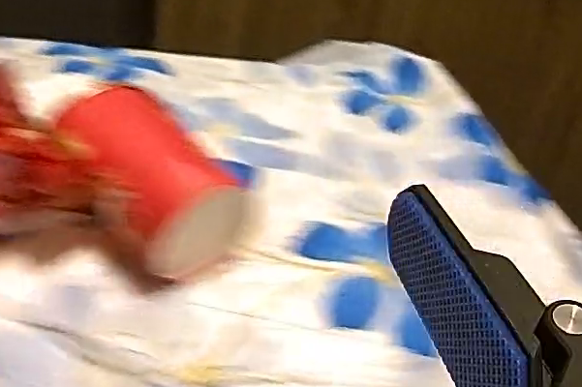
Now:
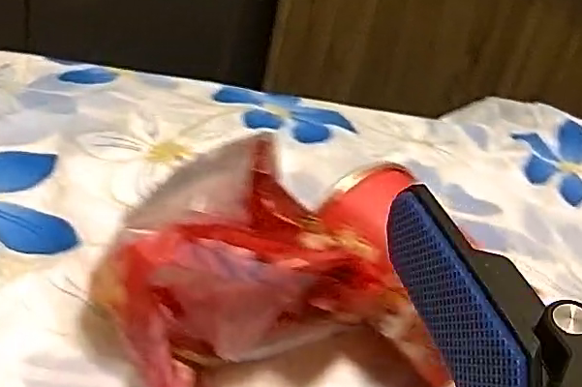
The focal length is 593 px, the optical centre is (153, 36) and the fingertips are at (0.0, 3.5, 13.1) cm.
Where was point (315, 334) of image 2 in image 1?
[43, 218]
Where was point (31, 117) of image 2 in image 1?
out of view
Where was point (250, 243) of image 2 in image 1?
out of view
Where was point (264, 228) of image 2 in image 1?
out of view
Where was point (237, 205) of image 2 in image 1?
out of view
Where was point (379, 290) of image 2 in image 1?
[73, 173]
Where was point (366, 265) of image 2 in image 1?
[70, 157]
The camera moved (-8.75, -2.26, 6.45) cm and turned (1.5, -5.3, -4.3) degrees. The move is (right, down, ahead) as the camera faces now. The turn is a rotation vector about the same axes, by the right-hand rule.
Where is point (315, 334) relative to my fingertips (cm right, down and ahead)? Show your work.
In image 1: (43, 218)
Lens distortion: too large to triangulate
Estimated depth: about 18.5 cm
Right of the camera: about 5.7 cm
Down from the camera: about 10.6 cm
Offset = (right, down, depth) - fingertips = (5.7, 10.6, 18.5) - (0.0, 3.5, 13.1) = (5.7, 7.1, 5.4) cm
If I closed now, would that point be between the fingertips? no
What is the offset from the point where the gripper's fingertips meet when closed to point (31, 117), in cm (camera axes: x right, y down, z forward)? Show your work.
In image 1: out of view, so can't triangulate
Estimated depth: about 34.0 cm
Right of the camera: about -7.1 cm
Down from the camera: about 4.8 cm
Offset = (right, down, depth) - fingertips = (-7.1, 4.8, 34.0) - (0.0, 3.5, 13.1) = (-7.1, 1.3, 20.9) cm
If I closed now, would that point be between the fingertips? no
